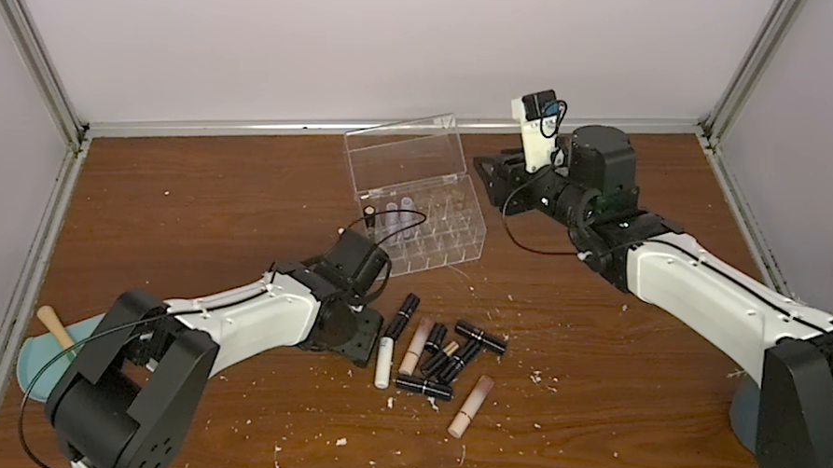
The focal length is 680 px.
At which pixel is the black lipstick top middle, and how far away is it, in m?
(410, 304), 0.987 m
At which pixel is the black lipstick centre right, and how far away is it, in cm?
(447, 375), 91.7 cm
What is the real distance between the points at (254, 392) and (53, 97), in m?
0.642
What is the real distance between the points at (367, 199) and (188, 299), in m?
0.494
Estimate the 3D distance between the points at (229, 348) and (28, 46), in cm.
77.7
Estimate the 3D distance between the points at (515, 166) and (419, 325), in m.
0.298
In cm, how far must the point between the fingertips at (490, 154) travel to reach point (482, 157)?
3.6
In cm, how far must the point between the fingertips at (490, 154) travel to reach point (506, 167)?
10.5
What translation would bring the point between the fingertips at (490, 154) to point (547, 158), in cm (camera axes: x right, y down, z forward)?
4.8, 0.9, -9.7
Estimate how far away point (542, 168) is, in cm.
79.7
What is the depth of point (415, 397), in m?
0.910
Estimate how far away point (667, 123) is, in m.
1.292
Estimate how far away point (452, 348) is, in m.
0.943
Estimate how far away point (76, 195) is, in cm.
115.8
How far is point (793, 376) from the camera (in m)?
0.461
